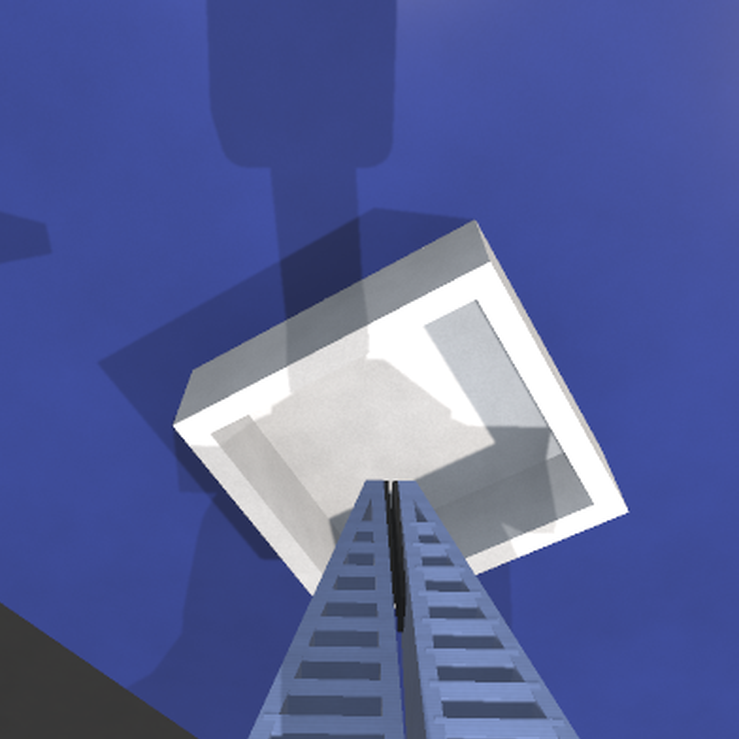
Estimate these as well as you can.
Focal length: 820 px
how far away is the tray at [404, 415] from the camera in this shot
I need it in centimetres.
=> 26.4 cm.
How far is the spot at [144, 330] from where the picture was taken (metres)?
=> 0.251 m.
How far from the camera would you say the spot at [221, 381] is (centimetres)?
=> 23.8 cm.
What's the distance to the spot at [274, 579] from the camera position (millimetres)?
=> 303 mm.
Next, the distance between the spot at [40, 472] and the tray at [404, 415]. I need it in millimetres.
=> 125 mm.
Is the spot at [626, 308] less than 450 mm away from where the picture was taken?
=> Yes.
